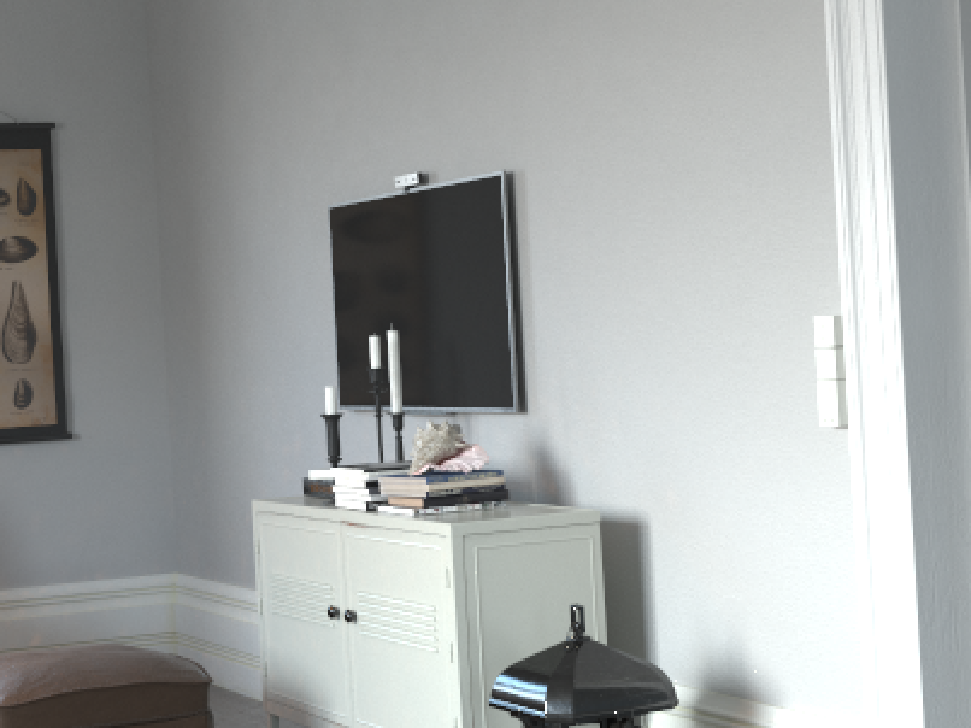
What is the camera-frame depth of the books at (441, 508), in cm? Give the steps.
Edges: (375, 510), (504, 508)
Physical size parallel to the image plane ~ 30.7 cm
Size in the image = sqrt((504 - 375)**2 + (510 - 508)**2) = 129 px
Focal length ~ 2140 px
Distance = focal length * physical size / size in the image = 2140 * 30.7 / 129 = 509.3 cm
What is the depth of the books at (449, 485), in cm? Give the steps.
Edges: (379, 485), (505, 483)
Physical size parallel to the image plane ~ 29.8 cm
Size in the image = sqrt((505 - 379)**2 + (485 - 483)**2) = 126 px
Distance = focal length * physical size / size in the image = 2140 * 29.8 / 126 = 506.1 cm
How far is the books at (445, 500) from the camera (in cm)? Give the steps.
Edges: (383, 506), (508, 497)
Physical size parallel to the image plane ~ 29.8 cm
Size in the image = sqrt((508 - 383)**2 + (506 - 497)**2) = 125 px
Distance = focal length * physical size / size in the image = 2140 * 29.8 / 125 = 510.2 cm
